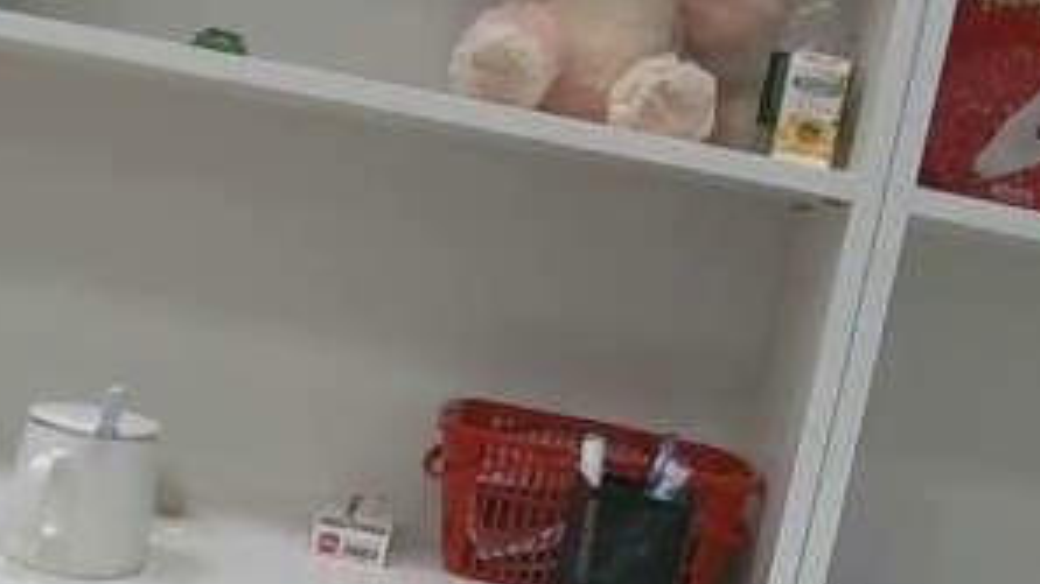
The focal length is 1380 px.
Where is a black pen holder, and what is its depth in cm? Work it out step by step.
Pixel: (618, 578)
Endpoints: (560, 553), (675, 582)
Span in the image = √((675 - 560)² + (582 - 553)²) = 119 px
Physical span ≈ 8.0 cm
Distance from the camera = focal length · physical span / span in the image = 1380 · 8.0 / 119 = 92.8 cm
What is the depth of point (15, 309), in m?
1.212
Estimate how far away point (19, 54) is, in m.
1.132
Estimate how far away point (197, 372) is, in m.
1.207
